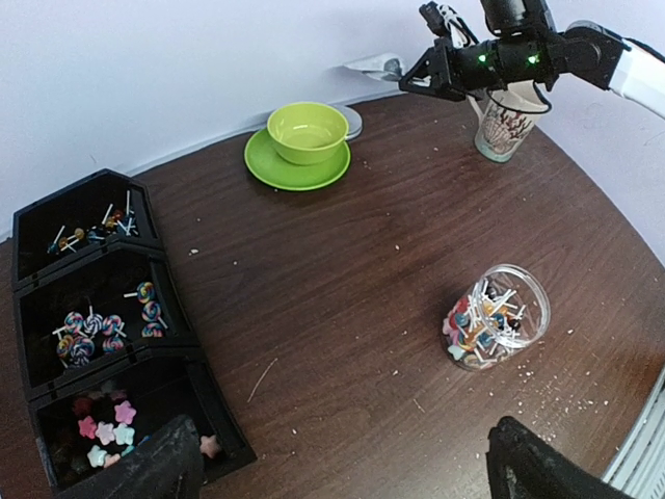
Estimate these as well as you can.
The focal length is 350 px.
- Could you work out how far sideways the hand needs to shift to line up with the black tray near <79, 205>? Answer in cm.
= left: 33.5
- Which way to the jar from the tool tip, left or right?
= right
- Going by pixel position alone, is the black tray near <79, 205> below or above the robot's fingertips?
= above
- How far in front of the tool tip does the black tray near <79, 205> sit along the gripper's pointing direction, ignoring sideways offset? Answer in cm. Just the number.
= 28.5
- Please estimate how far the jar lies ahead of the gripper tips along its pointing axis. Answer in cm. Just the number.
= 23.4
